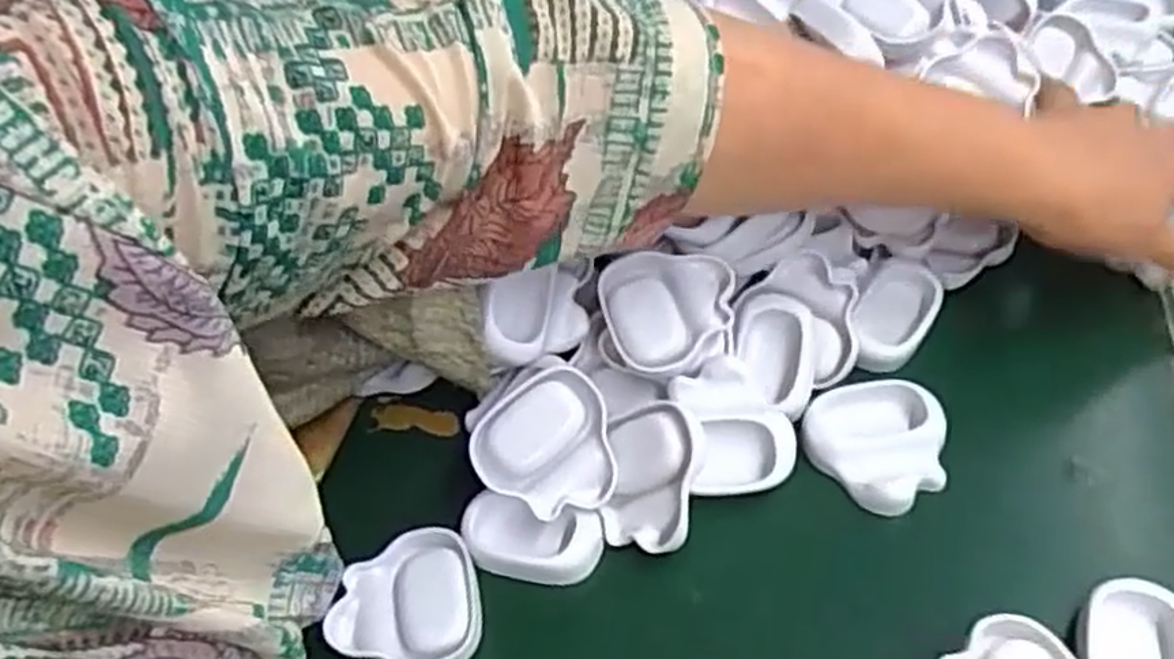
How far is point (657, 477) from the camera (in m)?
0.41
